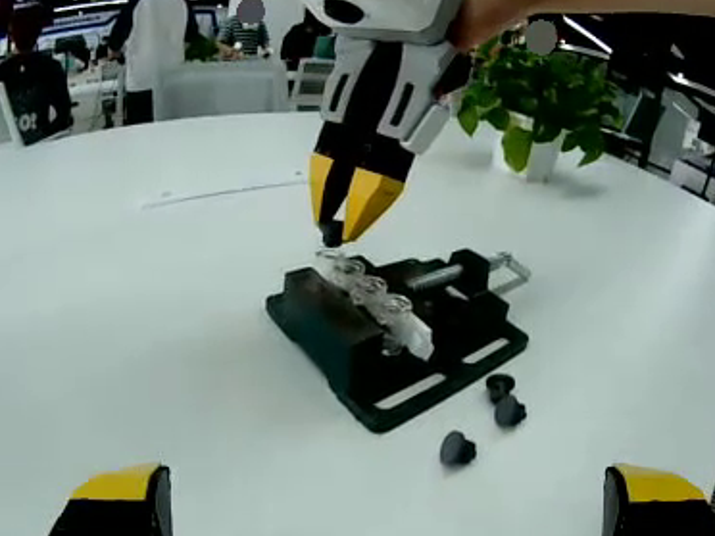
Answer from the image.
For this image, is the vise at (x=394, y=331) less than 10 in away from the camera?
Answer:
yes
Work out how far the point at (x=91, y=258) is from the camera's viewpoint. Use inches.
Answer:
Around 12.9 in.
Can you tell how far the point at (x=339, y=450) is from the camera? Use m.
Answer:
Approximately 0.190 m.
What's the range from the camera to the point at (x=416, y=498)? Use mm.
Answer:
That's 168 mm.
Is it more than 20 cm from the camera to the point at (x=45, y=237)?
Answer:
yes
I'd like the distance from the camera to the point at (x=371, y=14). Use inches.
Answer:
Around 7.1 in.
